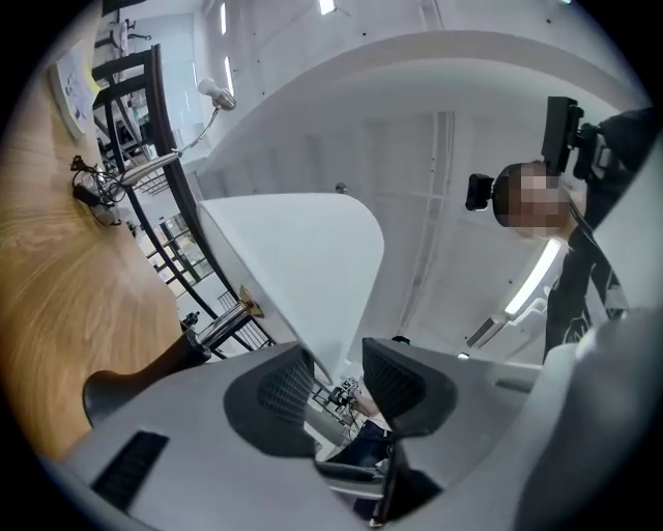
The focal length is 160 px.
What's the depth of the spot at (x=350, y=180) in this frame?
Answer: 273 cm
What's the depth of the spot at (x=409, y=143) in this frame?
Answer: 172 cm
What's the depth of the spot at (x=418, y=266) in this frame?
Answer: 270 cm
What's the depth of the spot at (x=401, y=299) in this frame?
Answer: 349 cm
